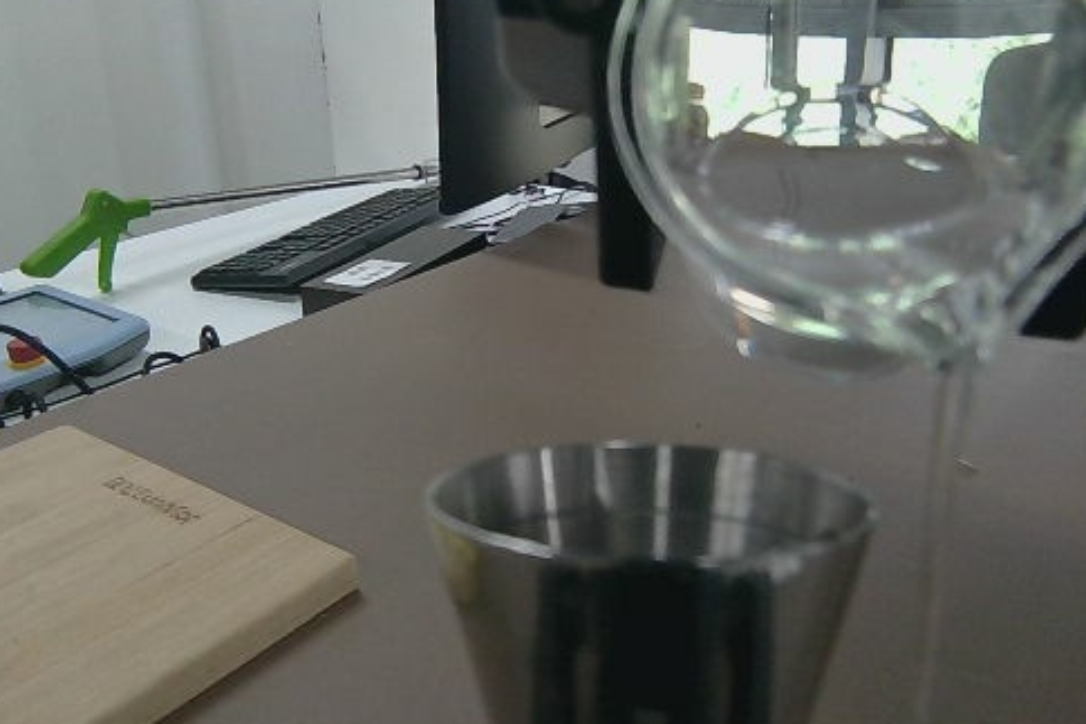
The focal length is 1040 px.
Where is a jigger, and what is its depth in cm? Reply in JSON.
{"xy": [648, 592], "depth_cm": 8.9}
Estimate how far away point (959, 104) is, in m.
0.095
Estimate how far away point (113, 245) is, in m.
1.210
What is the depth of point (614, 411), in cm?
62.4
